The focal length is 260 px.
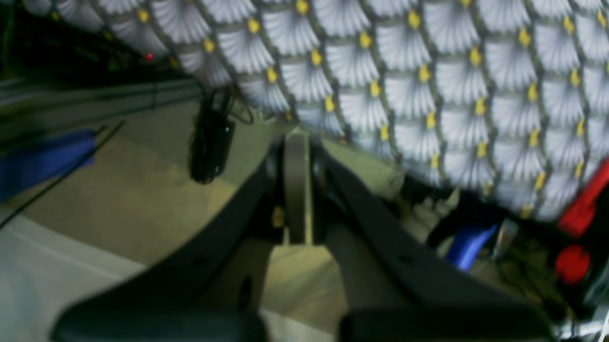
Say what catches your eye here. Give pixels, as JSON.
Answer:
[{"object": "floor", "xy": [118, 199]}]

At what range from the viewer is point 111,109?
372 mm

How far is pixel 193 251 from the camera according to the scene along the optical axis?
0.059 metres

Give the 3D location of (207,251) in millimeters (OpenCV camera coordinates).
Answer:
(-22, 18, 59)

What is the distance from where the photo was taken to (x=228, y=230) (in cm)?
6.6

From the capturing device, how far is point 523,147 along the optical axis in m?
0.160

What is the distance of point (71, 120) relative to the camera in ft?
1.024

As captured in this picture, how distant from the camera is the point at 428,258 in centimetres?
5.8

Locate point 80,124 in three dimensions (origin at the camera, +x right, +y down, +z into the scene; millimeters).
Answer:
(-285, -59, 327)

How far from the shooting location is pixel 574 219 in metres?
0.181

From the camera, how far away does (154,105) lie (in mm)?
470
